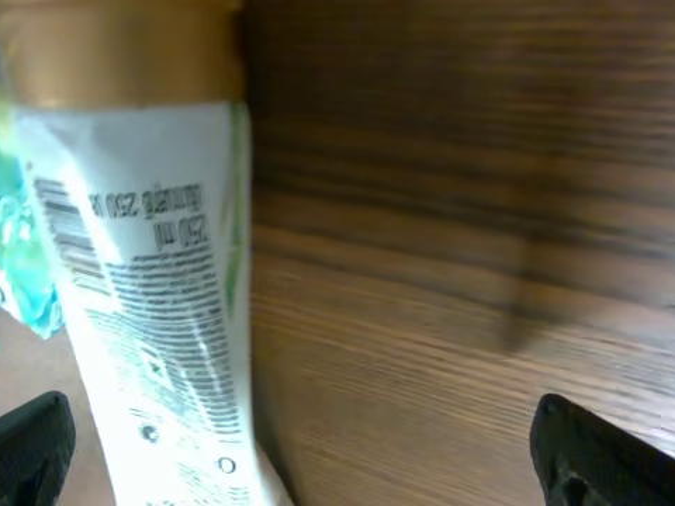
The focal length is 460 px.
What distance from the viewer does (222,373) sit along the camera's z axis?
0.096 metres

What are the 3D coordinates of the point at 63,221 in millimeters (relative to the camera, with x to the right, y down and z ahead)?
(-53, -6, 83)

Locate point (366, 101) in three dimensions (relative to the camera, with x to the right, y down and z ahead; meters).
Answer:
(0.006, -0.033, 0.102)

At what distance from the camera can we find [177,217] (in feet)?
0.268

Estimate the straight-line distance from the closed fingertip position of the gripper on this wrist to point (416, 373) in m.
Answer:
0.042

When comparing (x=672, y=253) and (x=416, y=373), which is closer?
(x=672, y=253)

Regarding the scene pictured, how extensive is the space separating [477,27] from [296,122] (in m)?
0.043

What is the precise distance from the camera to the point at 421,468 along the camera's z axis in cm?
13.6

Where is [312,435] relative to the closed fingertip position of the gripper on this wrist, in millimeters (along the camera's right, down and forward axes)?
(1, 24, 53)

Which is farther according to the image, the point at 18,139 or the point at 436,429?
the point at 436,429

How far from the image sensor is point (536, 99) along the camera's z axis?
3.57 inches

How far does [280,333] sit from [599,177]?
8.9cm

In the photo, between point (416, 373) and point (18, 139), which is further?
point (416, 373)

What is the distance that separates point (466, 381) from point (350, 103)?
0.074m

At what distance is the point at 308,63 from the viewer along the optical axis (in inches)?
4.06

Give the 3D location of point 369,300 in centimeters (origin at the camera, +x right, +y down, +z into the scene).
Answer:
(0.8, 1.2, 12.1)

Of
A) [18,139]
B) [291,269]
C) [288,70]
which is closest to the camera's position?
[18,139]

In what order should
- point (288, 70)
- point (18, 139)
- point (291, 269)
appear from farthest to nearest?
point (291, 269) > point (288, 70) > point (18, 139)

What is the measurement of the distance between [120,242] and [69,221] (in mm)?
12

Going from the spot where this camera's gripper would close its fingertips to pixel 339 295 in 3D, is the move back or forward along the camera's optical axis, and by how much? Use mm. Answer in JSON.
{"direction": "forward", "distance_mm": 29}

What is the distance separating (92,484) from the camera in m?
0.220

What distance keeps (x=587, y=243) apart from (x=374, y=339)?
2.17 inches

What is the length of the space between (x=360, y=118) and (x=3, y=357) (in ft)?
0.701

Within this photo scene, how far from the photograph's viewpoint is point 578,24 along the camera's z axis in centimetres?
8.4

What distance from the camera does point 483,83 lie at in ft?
0.305

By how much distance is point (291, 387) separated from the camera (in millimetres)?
142

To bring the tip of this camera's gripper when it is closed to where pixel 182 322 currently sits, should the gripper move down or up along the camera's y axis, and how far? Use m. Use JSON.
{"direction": "up", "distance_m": 0.021}
